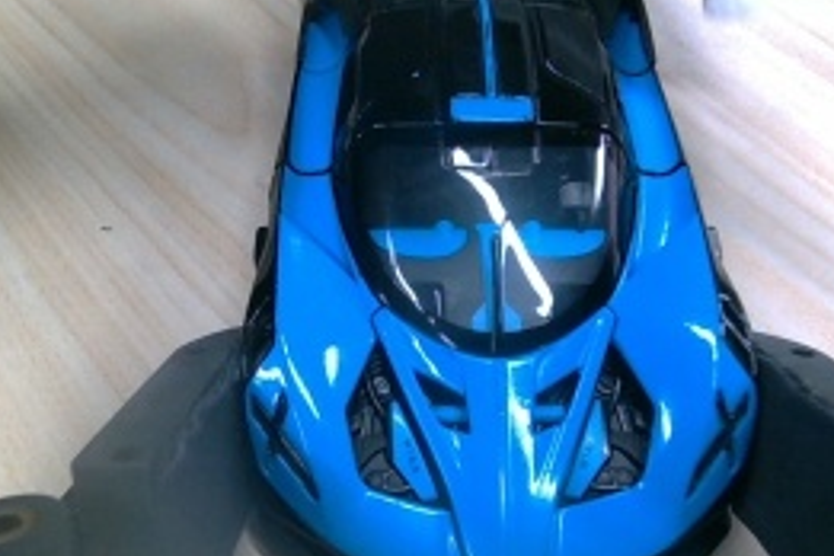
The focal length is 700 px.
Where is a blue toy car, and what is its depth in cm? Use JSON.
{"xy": [500, 404], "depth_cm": 7.6}
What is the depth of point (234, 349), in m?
0.083
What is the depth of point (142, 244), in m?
0.126
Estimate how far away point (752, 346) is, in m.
0.082
